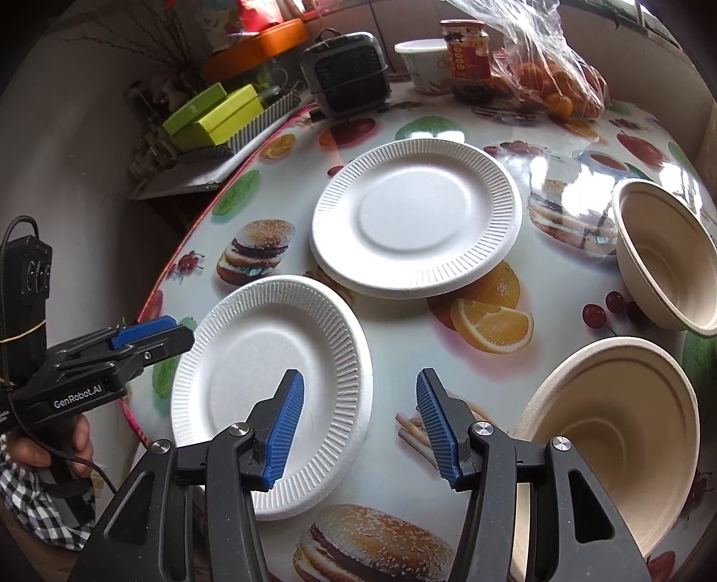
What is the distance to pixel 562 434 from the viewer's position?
0.361ft

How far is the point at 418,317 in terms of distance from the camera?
0.177 meters

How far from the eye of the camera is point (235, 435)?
7.0 centimetres

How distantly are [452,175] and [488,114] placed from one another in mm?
176

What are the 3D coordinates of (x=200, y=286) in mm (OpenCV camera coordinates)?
(-176, -21, 272)

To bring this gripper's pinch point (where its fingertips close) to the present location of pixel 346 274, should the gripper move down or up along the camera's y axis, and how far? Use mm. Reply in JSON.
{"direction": "up", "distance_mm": 58}

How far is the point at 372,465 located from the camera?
141 millimetres

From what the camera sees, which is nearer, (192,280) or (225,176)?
(192,280)

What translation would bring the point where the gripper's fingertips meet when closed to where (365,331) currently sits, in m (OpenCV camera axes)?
(0.004, -0.019, 0.055)

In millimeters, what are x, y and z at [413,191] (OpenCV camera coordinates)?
(49, -99, 224)

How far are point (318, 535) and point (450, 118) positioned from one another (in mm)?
443

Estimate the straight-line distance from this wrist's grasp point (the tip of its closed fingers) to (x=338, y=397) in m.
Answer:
0.037

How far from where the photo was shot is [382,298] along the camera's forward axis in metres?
0.191

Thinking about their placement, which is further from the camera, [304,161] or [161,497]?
[304,161]

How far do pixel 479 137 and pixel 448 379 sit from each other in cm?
26.9

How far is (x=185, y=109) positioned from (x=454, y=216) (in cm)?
56.9

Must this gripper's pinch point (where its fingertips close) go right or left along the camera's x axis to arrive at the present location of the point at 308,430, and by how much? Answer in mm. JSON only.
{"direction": "left", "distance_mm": 32}

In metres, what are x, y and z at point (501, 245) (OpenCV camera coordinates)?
(0.096, -0.040, 0.164)

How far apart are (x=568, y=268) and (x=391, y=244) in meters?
0.138

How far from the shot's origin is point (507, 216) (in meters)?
0.173

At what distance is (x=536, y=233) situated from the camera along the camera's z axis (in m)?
0.176

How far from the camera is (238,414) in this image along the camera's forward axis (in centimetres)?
17.5

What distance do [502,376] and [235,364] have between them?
185mm

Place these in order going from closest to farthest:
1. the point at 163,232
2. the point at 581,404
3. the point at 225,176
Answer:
the point at 581,404
the point at 225,176
the point at 163,232

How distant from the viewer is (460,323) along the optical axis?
0.166m

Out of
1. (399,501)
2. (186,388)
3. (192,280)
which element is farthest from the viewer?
(192,280)

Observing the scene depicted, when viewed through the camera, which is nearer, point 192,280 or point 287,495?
point 287,495
